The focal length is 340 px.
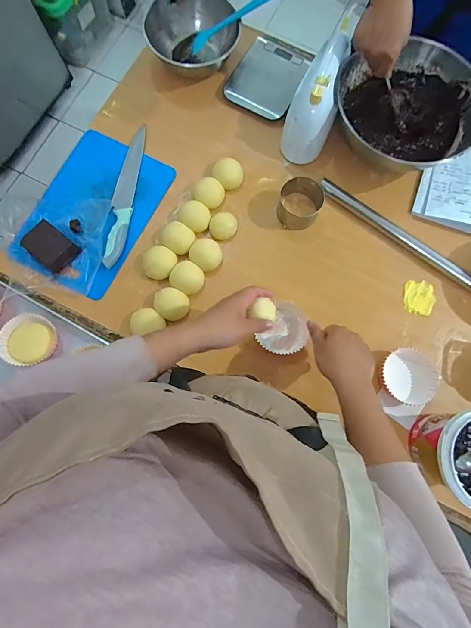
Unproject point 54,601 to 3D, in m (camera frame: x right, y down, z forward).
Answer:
(-0.073, 0.116, 0.136)

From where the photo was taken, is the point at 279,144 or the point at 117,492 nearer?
the point at 117,492

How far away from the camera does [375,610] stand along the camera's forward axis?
151 millimetres

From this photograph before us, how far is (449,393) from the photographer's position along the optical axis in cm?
59.2

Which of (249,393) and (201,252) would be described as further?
(201,252)

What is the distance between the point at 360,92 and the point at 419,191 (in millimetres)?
228

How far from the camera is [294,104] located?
0.623m

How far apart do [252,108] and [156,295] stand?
0.440 metres

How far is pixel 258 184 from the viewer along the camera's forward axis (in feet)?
2.168

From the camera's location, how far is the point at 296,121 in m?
0.611

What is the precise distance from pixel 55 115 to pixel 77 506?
5.818 ft

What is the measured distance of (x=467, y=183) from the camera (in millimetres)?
653

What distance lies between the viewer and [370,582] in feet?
0.524

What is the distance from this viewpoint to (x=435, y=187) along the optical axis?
657mm

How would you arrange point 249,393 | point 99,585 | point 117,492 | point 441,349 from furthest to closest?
point 441,349 → point 249,393 → point 117,492 → point 99,585

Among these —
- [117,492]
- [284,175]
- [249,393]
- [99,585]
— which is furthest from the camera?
[284,175]

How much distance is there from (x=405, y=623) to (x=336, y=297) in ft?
1.648

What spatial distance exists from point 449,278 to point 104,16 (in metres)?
1.841

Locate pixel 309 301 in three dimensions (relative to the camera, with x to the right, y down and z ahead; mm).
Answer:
(136, -22, 618)

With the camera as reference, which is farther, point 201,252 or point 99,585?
point 201,252

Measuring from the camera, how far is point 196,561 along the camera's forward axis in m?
0.164

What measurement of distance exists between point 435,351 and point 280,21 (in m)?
1.901

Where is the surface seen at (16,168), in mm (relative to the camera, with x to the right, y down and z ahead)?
(-940, -624, 1448)
